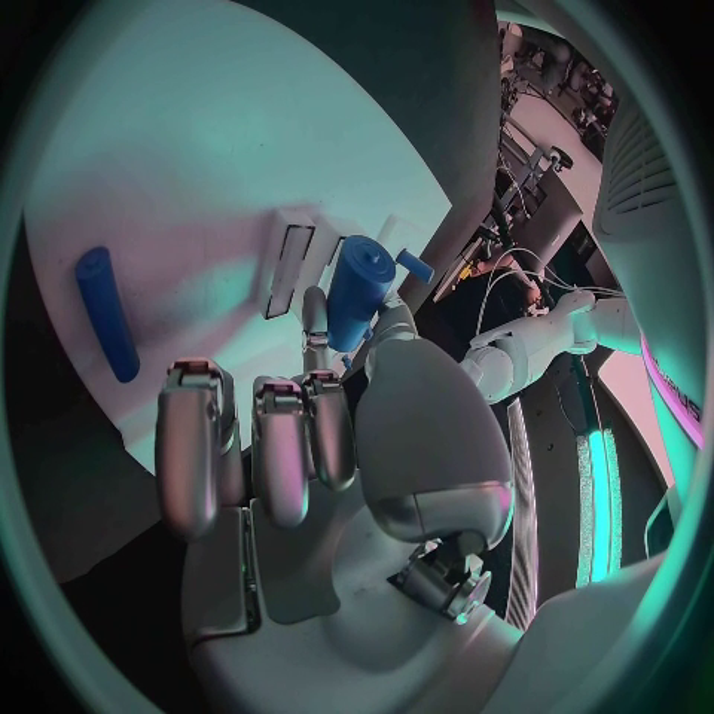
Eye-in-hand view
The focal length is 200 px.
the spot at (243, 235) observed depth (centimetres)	8
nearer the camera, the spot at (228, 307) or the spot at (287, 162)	spot at (287, 162)
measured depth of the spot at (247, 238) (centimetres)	9
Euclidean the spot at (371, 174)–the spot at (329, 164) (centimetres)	4
